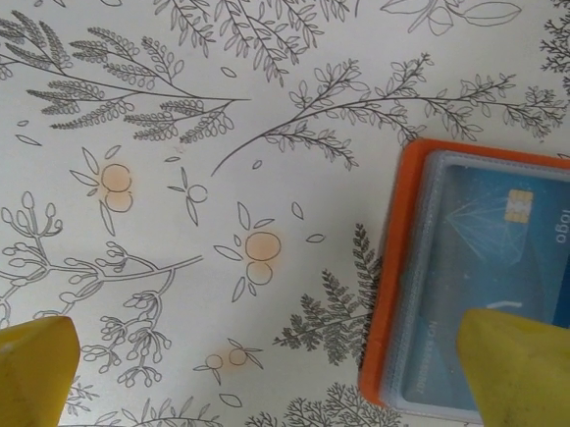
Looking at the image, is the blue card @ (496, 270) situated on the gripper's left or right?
Aligning the TCP with the blue card @ (496, 270) requires a shift to the right.
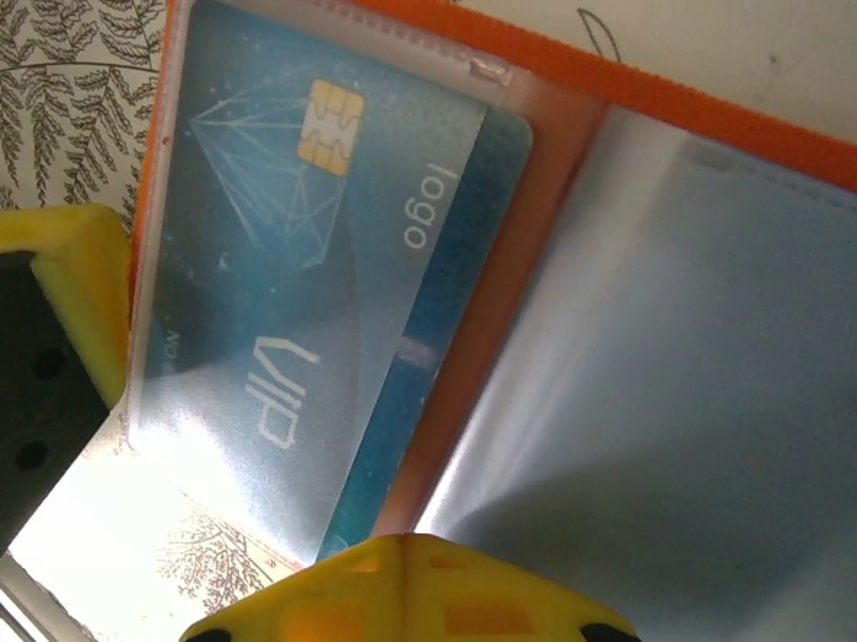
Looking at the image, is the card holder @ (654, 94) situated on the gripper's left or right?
Aligning the TCP with the card holder @ (654, 94) requires a shift to the right.
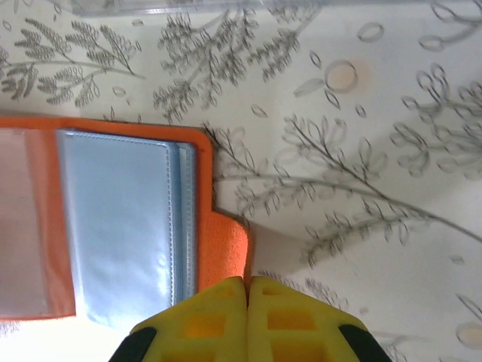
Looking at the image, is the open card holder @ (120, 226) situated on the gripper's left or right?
Aligning the TCP with the open card holder @ (120, 226) requires a shift to the left.
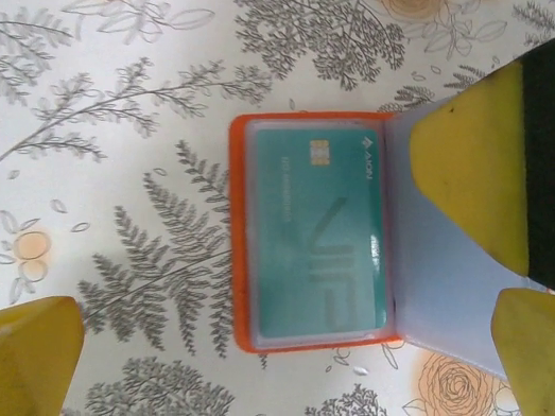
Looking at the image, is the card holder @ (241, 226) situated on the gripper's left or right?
Aligning the TCP with the card holder @ (241, 226) requires a shift to the left.
